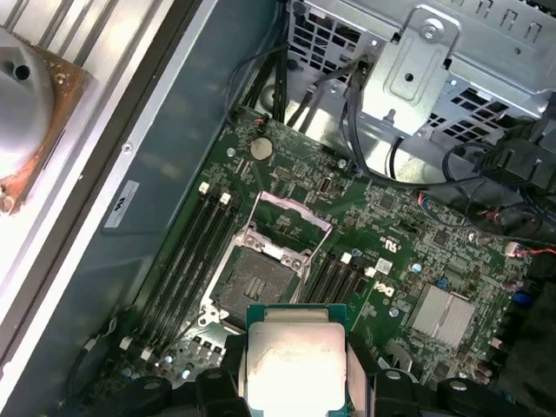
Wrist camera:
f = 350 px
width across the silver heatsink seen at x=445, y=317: 2 inches
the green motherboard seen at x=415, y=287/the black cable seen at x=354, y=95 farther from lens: the green motherboard
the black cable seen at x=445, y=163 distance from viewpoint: 12 inches
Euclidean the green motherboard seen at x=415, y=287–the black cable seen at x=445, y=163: 4 inches
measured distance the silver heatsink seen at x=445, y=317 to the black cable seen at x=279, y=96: 10 inches
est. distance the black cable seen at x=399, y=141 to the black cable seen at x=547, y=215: 5 inches
